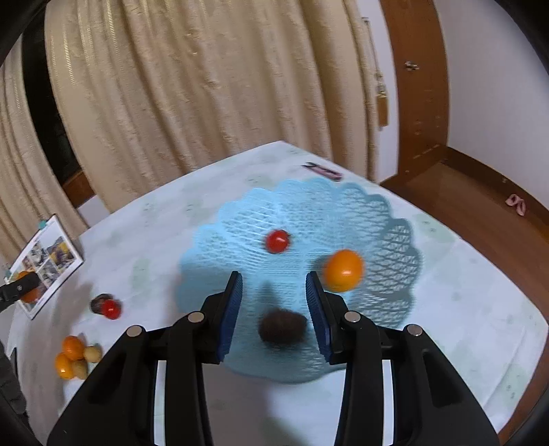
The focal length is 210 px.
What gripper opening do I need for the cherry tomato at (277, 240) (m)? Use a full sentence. The cherry tomato at (277, 240) measures 0.026 meters across.
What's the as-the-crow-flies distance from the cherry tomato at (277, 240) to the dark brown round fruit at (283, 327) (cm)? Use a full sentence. A string stretched from the cherry tomato at (277, 240) to the dark brown round fruit at (283, 327) would measure 10.3 centimeters.
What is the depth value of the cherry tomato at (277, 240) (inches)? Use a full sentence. The cherry tomato at (277, 240) is at a depth of 9.1 inches.
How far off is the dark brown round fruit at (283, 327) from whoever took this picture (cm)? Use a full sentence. The dark brown round fruit at (283, 327) has a depth from the camera of 14.8 centimeters.
